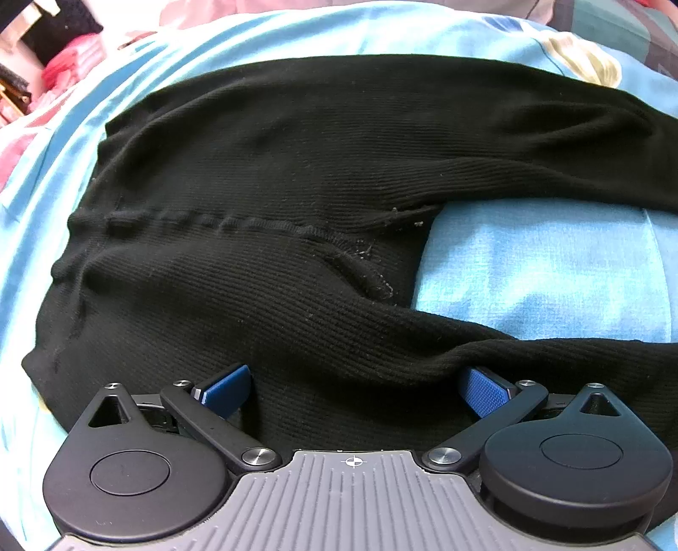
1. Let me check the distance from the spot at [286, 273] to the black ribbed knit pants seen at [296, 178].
Around 6.2 centimeters, point to point.
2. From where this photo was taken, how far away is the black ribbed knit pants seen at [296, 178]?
That's 17.5 centimeters.
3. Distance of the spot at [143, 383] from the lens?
Somewhere near 14.3 centimeters.
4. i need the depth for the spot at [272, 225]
I'd estimate 16.5 centimeters.
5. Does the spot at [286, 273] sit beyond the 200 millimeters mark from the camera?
No.
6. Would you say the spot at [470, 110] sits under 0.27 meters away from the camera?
Yes.
